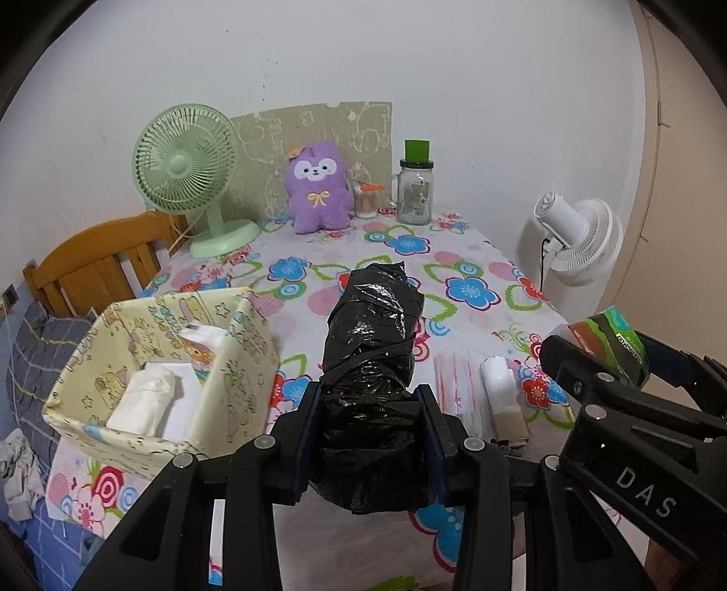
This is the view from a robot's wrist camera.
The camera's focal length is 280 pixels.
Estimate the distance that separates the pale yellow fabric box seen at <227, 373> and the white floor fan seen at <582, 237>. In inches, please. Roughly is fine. 33
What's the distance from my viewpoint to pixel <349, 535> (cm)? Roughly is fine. 15
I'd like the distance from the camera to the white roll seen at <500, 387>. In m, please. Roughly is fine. 0.23
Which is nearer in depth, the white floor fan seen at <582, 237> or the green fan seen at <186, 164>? green fan
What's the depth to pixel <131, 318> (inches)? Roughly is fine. 9
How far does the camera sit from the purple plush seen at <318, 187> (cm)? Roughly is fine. 52
